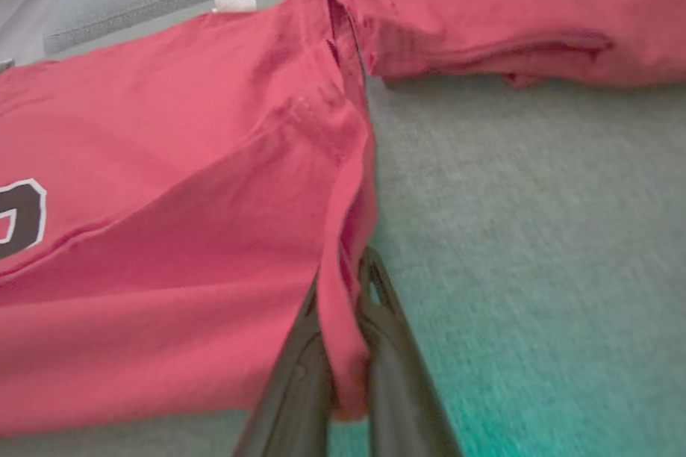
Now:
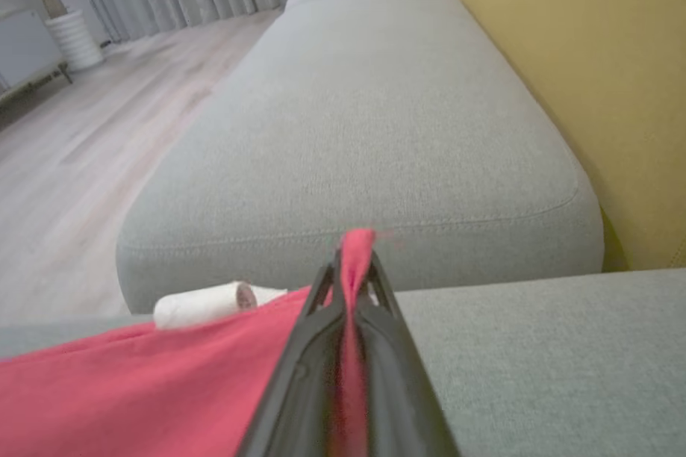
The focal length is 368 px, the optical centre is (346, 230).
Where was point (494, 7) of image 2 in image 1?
out of view
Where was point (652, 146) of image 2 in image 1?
out of view
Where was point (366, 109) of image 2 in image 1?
out of view
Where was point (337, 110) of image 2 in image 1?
out of view
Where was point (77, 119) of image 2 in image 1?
out of view
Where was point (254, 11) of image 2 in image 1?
out of view
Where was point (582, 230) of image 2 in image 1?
out of view
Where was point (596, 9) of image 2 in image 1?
out of view
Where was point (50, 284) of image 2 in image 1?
out of view
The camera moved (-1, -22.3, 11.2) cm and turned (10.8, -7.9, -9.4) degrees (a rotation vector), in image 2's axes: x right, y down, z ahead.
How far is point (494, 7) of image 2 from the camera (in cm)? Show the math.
Match in image 1: out of view, so can't triangulate
Depth: about 76.0 cm
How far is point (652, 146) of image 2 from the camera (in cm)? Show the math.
Match in image 1: out of view, so can't triangulate
Depth: about 33.7 cm
